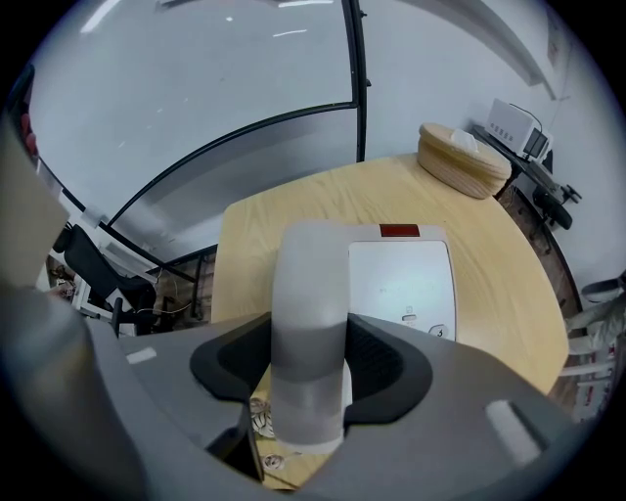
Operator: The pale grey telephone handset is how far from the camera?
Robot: 9cm
